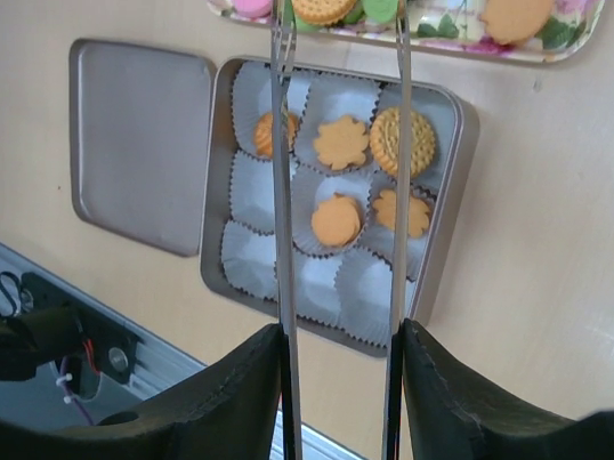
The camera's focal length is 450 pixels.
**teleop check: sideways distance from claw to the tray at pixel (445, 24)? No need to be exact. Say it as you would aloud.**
Right sixty-five millimetres.

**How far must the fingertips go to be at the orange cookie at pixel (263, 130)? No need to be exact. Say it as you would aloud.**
Two hundred fifty-three millimetres.

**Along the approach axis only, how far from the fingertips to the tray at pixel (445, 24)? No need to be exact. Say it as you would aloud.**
Two hundred thirty-nine millimetres.

